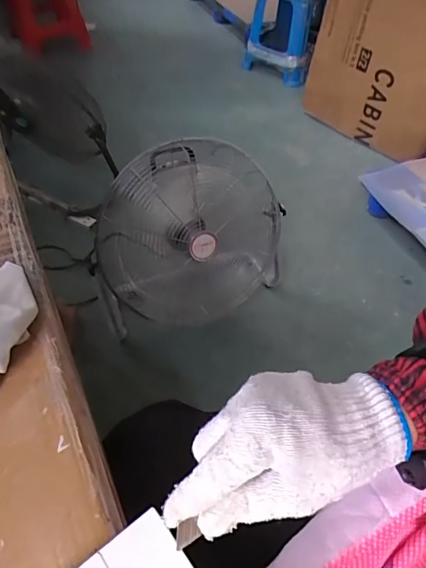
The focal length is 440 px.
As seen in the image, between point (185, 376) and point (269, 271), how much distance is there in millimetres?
410

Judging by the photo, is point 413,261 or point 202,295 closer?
point 202,295

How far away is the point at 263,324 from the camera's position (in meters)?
1.31

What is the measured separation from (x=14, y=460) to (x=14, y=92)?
1323 millimetres

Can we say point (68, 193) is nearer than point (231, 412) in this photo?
No

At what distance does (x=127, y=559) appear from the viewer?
0.26 meters

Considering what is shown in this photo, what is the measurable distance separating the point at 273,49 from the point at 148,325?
1498 mm

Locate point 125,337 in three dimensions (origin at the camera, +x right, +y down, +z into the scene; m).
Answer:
(-0.237, 0.145, 1.193)

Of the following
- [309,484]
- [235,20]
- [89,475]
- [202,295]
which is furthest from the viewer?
[235,20]

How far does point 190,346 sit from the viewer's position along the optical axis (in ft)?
3.95

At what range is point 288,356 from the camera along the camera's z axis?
1282 mm

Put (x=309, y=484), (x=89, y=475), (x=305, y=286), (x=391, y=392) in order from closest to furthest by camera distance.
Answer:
1. (x=309, y=484)
2. (x=391, y=392)
3. (x=89, y=475)
4. (x=305, y=286)

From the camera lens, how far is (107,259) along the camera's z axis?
1.18m

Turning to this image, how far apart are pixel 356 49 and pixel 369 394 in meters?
1.73

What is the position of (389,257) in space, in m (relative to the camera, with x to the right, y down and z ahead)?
(0.602, -0.090, 1.501)

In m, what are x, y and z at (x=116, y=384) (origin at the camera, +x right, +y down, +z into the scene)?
(-0.243, 0.254, 1.116)

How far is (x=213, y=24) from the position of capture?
2.05 meters

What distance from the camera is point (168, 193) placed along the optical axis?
3.609 ft

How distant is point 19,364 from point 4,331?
35mm

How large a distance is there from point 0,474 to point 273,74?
211.4 centimetres

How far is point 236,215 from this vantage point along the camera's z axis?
120.3 cm

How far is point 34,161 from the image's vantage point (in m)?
1.47

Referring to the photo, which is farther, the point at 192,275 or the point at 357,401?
the point at 192,275
